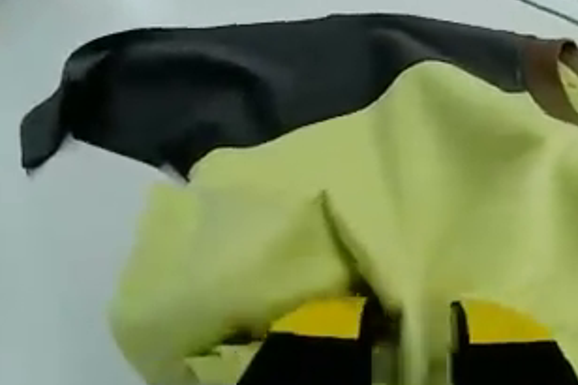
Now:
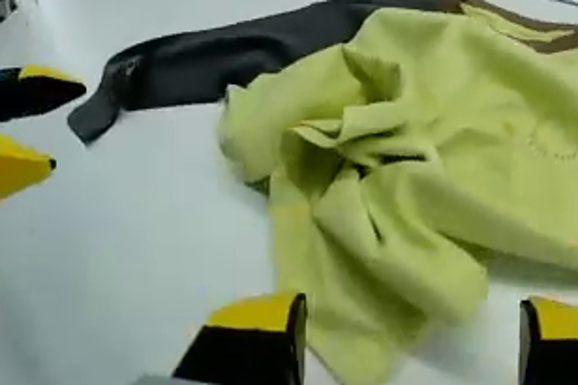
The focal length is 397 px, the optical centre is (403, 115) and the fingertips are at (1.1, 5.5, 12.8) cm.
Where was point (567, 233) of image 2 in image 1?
out of view
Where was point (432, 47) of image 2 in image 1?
[501, 186]
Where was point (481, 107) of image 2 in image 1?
[561, 328]
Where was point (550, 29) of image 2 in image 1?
out of view
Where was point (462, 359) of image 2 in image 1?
out of view
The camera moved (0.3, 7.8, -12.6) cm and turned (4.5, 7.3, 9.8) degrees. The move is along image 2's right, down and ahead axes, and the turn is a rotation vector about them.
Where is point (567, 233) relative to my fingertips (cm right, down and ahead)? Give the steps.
In image 1: out of view, so can't triangulate
Estimated depth ≈ 17.2 cm
Right of the camera ≈ 7.8 cm
Down from the camera ≈ 5.7 cm
From the fingertips = (right, down, depth) - fingertips = (7.8, 5.7, 17.2) - (1.1, 5.5, 12.8) = (6.7, 0.2, 4.4) cm
Would closing now pinch that exact spot? no
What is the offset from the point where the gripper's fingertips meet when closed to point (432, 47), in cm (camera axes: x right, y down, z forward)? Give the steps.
In image 1: (501, 186)
Lens distortion: small
With the camera's turn undone = (501, 186) rotated by (-4.5, -7.3, -9.8) degrees = (463, 203)
Disparity in y = 203 - 47 = 156 px
Pixels from centre = 203 - 115 = 88 px
Depth = (focal length · move down - pixels from centre · move ahead) / disparity = (397 · 7.8 - 88 · (-12.6)) / 156 = (3096.6 - (-1108.8)) / 156 = 4205.4 / 156 = 27.0 cm
Right of the camera = (x - centre x) · depth / focal length = (432 - 403) · 27.0 / 397 = 2.0 cm
Down from the camera = (y - centre y) · depth / focal length = (47 - 115) · 27.0 / 397 = -4.6 cm
From the fingertips = (right, down, depth) - fingertips = (2.0, -4.6, 27.0) - (1.1, 5.5, 12.8) = (0.9, -10.1, 14.2) cm
Would closing now pinch that exact spot? no
